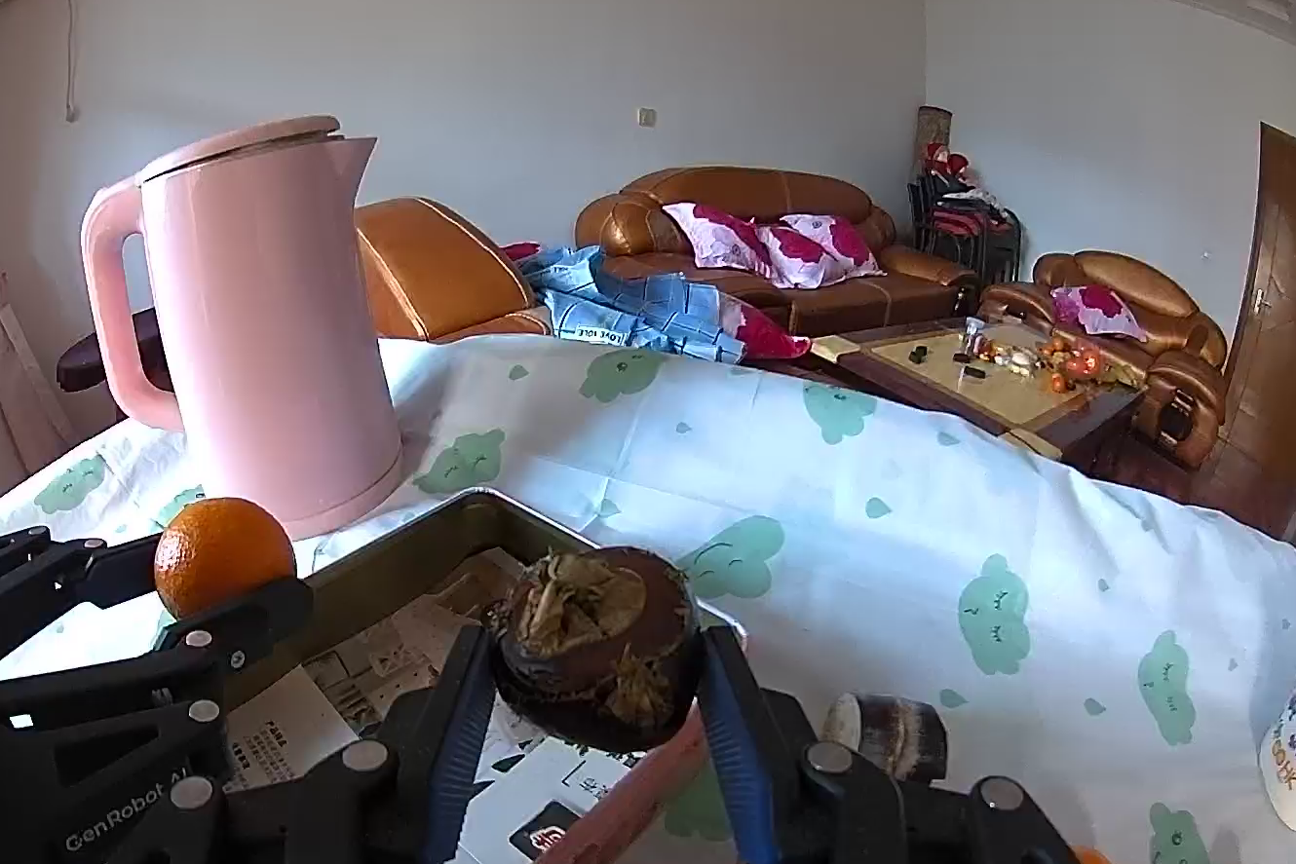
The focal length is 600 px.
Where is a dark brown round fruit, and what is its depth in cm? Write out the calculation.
Position in the image: (597, 632)
Edge pixels: (500, 644), (699, 653)
Span in the image = sqrt((699 - 500)^2 + (653 - 644)^2) = 199 px
Real span: about 3.8 cm
Depth = focal length * real span / span in the image = 600 * 3.8 / 199 = 11.5 cm
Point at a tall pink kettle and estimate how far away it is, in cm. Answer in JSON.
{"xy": [279, 399], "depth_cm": 29.0}
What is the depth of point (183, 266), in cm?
24.5
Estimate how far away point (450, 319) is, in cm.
115.2
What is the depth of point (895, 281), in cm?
265.6
